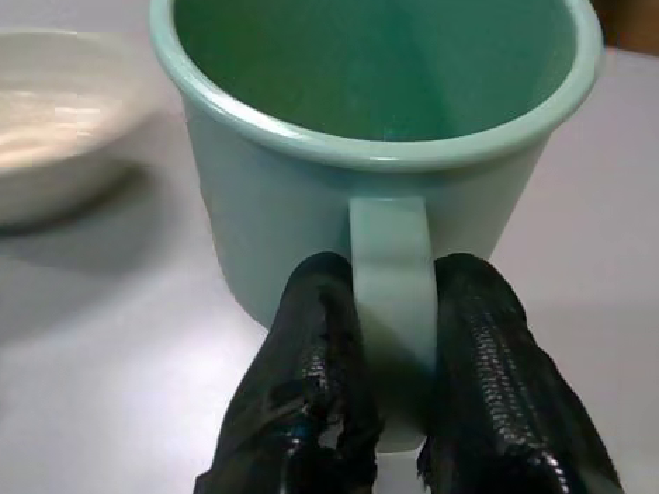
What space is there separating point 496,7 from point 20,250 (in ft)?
0.817

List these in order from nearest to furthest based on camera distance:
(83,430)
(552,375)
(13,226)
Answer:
(552,375) < (83,430) < (13,226)

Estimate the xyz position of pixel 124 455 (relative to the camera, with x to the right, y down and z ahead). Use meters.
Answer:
(-0.073, 0.074, 0.207)

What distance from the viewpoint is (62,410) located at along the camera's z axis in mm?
220

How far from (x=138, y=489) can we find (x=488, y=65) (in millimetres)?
176

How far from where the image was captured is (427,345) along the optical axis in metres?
0.075

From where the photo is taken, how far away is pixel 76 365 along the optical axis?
23.4 centimetres

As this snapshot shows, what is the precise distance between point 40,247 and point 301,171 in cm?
23.8

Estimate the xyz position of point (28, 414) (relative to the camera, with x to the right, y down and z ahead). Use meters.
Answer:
(-0.112, 0.063, 0.218)

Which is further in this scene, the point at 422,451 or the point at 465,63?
the point at 465,63

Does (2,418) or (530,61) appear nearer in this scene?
(530,61)

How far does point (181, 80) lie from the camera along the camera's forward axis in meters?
0.091

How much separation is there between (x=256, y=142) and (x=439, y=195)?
29mm

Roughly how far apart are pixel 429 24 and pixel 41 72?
26.8 cm

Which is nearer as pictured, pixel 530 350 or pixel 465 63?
pixel 530 350

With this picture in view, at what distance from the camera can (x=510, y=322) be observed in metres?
0.070

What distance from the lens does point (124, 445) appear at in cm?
21.0

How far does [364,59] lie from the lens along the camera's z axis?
15.3 cm

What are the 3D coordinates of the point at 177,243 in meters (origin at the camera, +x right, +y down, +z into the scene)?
(-0.076, -0.002, 0.288)

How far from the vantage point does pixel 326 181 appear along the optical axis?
8.7 centimetres

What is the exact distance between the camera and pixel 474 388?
0.063 meters

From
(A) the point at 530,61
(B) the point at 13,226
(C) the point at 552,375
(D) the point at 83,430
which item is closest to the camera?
(C) the point at 552,375

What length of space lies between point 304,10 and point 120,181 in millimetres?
217
